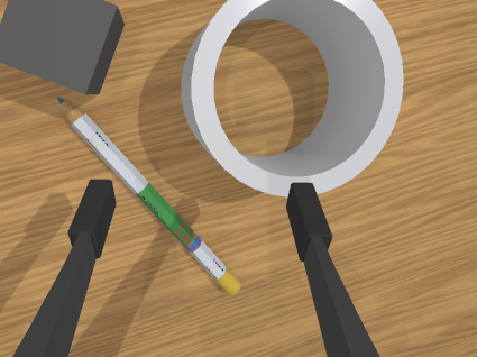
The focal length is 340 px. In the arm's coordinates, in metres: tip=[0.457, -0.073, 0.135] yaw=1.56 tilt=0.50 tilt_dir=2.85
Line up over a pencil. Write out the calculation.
Pencil: at (150, 198)
Where the gripper would land: (184, 160)
Offset right in the picture: about -0.019 m
Offset up in the picture: about -0.018 m
Picture right, in the arm's axes = (cos(yaw), sin(yaw)) = (cos(1.56), sin(1.56)) = (0.011, 1.000)
Picture up, in the arm's axes = (-sin(yaw), cos(yaw)) = (-1.000, 0.011)
Move = offset right * picture right + offset up * picture up = -0.019 * (0.011, 1.000) + (-0.018) * (-1.000, 0.011) = (0.018, -0.019) m
Target = tip + move = (0.457, -0.073) + (0.018, -0.019) = (0.475, -0.092) m
Length of the move = sqrt(0.018^2 + (-0.019)^2) = 0.026 m
Lined up before moving (within 0.02 m)? 0.026 >= 0.02, so no
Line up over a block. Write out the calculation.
Block: at (57, 33)
Where the gripper would land: (184, 160)
Offset right in the picture: about -0.055 m
Offset up in the picture: about 0.059 m
Picture right, in the arm's axes = (cos(yaw), sin(yaw)) = (cos(1.56), sin(1.56)) = (0.011, 1.000)
Picture up, in the arm's axes = (-sin(yaw), cos(yaw)) = (-1.000, 0.011)
Move = offset right * picture right + offset up * picture up = -0.055 * (0.011, 1.000) + 0.059 * (-1.000, 0.011) = (-0.060, -0.054) m
Target = tip + move = (0.457, -0.073) + (-0.060, -0.054) = (0.397, -0.127) m
Length of the move = sqrt((-0.060)^2 + (-0.054)^2) = 0.081 m
Lined up before moving (within 0.02 m)? 0.081 >= 0.02, so no
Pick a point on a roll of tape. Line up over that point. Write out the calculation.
Roll of tape: at (350, 71)
Where the gripper would land: (184, 160)
Offset right in the picture: about 0.080 m
Offset up in the picture: about 0.050 m
Picture right, in the arm's axes = (cos(yaw), sin(yaw)) = (cos(1.56), sin(1.56)) = (0.011, 1.000)
Picture up, in the arm's axes = (-sin(yaw), cos(yaw)) = (-1.000, 0.011)
Move = offset right * picture right + offset up * picture up = 0.080 * (0.011, 1.000) + 0.050 * (-1.000, 0.011) = (-0.049, 0.081) m
Target = tip + move = (0.457, -0.073) + (-0.049, 0.081) = (0.408, 0.008) m
Length of the move = sqrt((-0.049)^2 + 0.081^2) = 0.095 m
Lined up before moving (within 0.02 m)? 0.095 >= 0.02, so no
